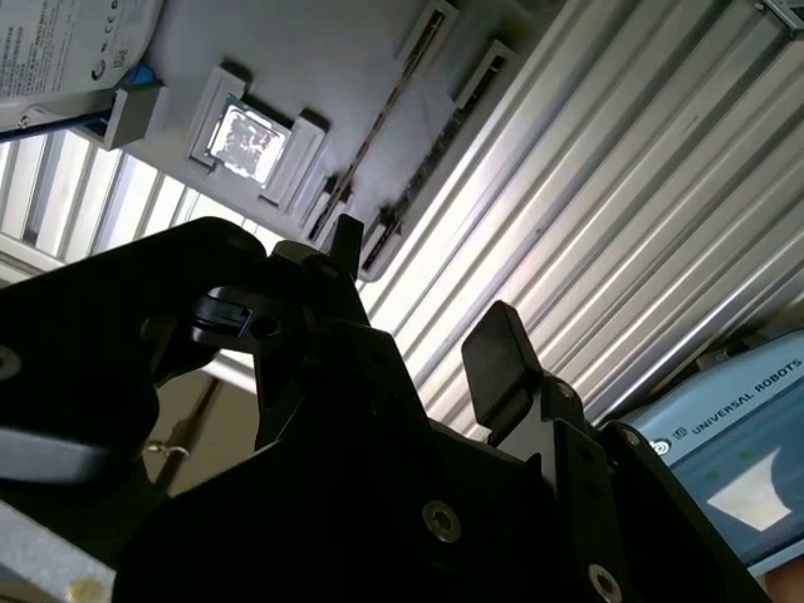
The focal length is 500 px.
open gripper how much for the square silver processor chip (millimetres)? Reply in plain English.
From the image, the width of the square silver processor chip is estimated at 35 mm.
